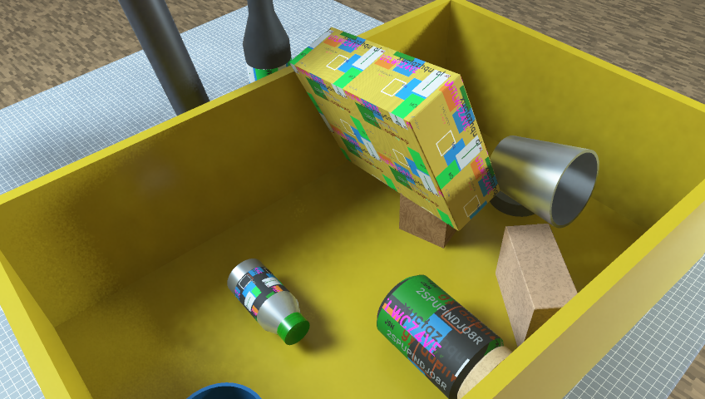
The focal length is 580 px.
Operator: Would you say the bottle near 268,301 or the spot at 627,67 is farther from the camera?
Robot: That's the spot at 627,67.
Operator: distance camera the spot at 424,288
Robot: Depth: 21.3 in.
Operator: how far is the bottle near 268,301 from the spot at 208,71 in real life
Robot: 20.6 in or so.
Operator: The jar near 439,336 — depth?
Robot: Somewhere near 19.9 in.
Operator: Q: distance between the box near 401,123 and the jar near 439,336?
Robot: About 7.4 in apart.
Operator: distance camera the spot at 359,371
Robot: Approximately 22.0 in.
Operator: Is the box near 401,123 further back in the scene than the spot at 208,71? True or false?
Robot: False
Operator: Work out how far the spot at 538,174 is from the camera's viewpoint.
Robot: I'd estimate 21.3 in.
